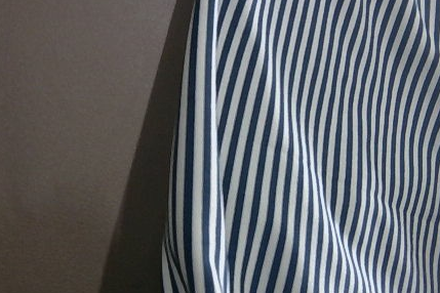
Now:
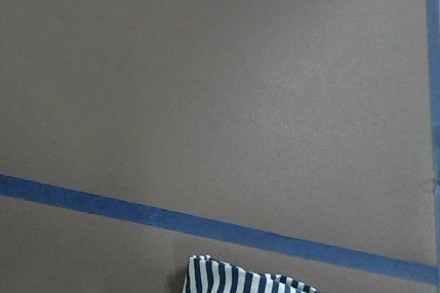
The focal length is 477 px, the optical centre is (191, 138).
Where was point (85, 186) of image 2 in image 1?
out of view
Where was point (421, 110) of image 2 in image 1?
out of view
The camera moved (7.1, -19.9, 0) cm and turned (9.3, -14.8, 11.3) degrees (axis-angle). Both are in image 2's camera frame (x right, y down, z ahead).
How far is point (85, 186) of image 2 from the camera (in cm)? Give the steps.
In image 1: out of view, so can't triangulate
Estimated depth ≈ 24.2 cm
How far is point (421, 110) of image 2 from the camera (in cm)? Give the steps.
In image 1: out of view, so can't triangulate
Estimated depth ≈ 30.0 cm
